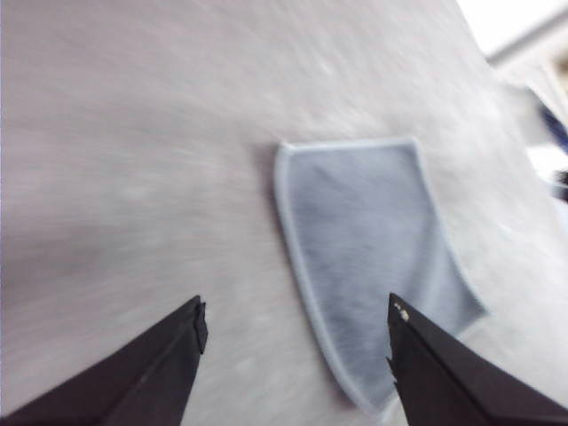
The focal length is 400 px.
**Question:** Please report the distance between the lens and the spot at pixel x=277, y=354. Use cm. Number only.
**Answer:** 28

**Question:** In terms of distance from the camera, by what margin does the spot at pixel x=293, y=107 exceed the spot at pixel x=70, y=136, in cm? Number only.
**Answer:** 14

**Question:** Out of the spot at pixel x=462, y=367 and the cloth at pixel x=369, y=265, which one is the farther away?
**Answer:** cloth at pixel x=369, y=265

